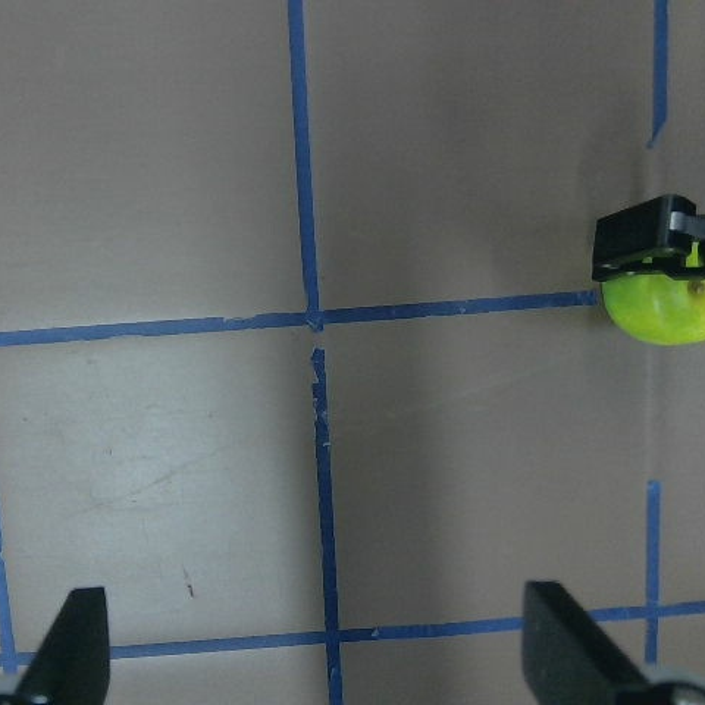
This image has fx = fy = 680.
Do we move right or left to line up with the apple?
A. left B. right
B.

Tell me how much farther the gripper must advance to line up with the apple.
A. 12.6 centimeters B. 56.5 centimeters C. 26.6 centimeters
C.

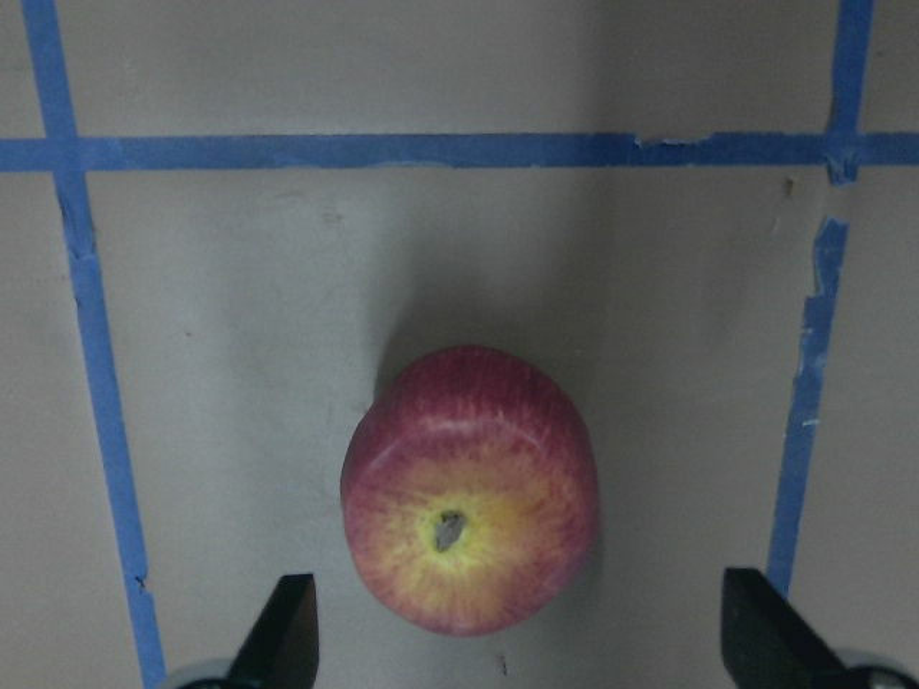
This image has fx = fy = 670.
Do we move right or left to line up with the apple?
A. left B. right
A.

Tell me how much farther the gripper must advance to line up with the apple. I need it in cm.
1.6 centimeters

